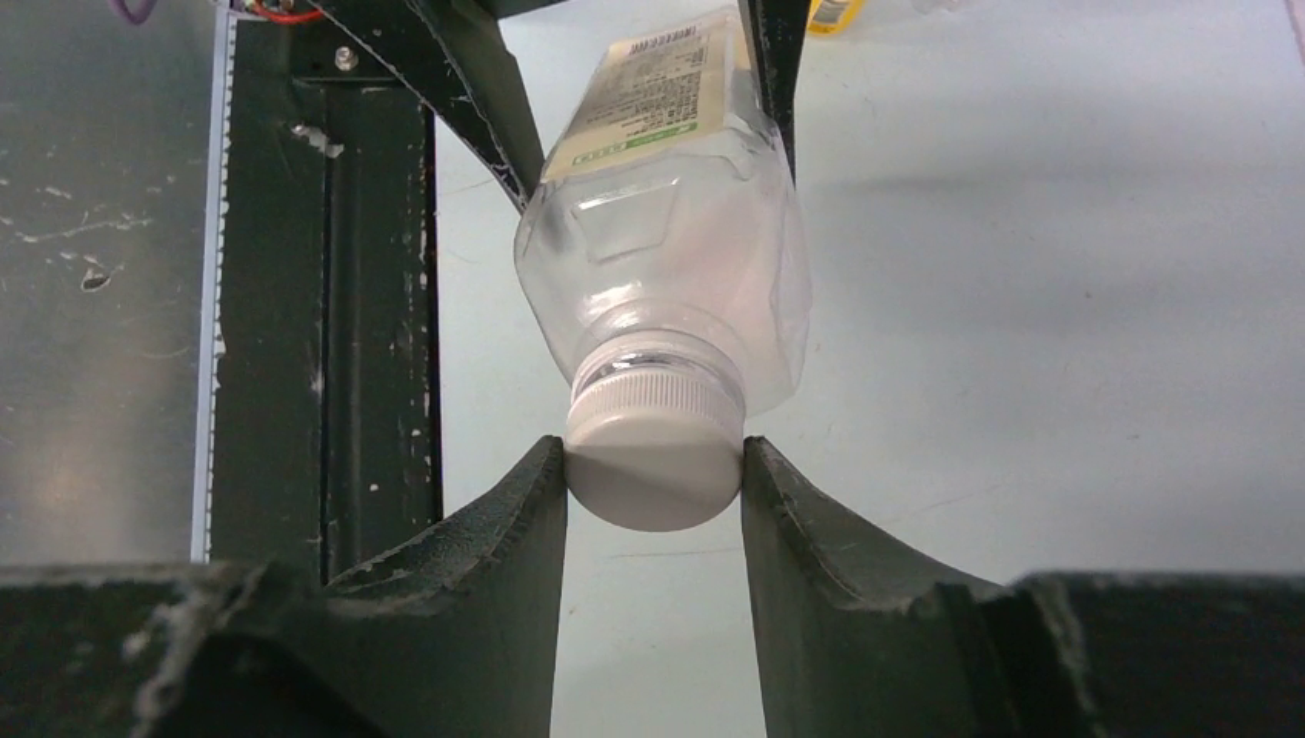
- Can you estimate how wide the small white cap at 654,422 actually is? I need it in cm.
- 3.6 cm
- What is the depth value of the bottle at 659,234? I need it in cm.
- 16.2 cm
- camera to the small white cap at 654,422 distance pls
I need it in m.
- 0.131 m
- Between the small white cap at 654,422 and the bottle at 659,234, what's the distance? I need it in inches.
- 2.1 in
